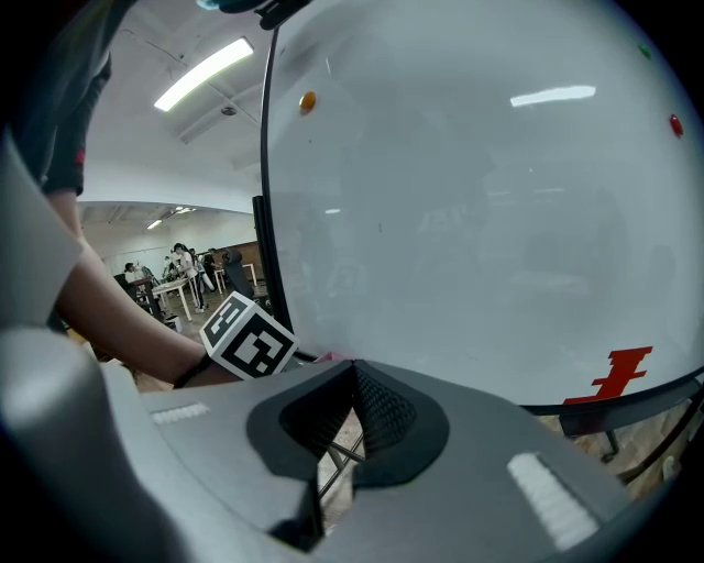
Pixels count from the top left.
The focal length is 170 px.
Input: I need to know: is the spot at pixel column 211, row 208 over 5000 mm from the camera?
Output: No.
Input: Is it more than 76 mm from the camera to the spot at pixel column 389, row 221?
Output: Yes.
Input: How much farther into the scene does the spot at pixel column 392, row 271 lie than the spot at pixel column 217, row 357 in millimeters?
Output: 74 mm.
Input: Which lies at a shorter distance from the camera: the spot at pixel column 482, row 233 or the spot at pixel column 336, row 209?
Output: The spot at pixel column 482, row 233.
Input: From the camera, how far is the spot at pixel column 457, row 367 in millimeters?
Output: 172 mm.
